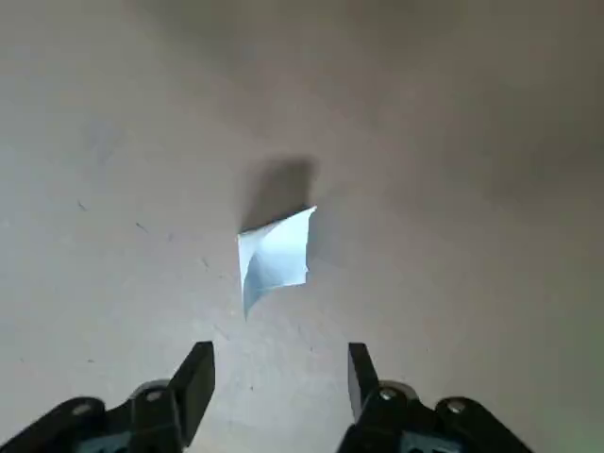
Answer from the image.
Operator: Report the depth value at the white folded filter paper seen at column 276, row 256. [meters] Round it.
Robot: 0.23 meters
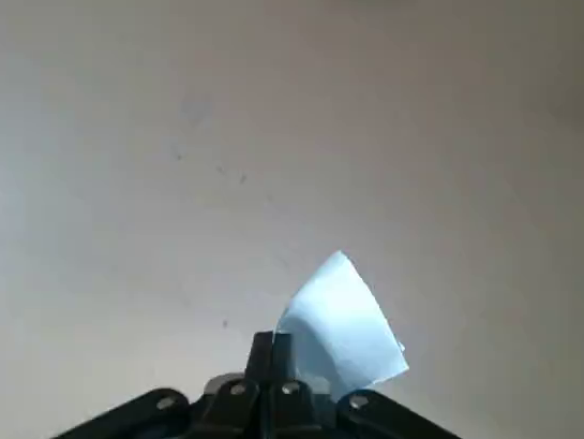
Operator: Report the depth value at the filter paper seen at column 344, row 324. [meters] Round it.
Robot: 0.17 meters
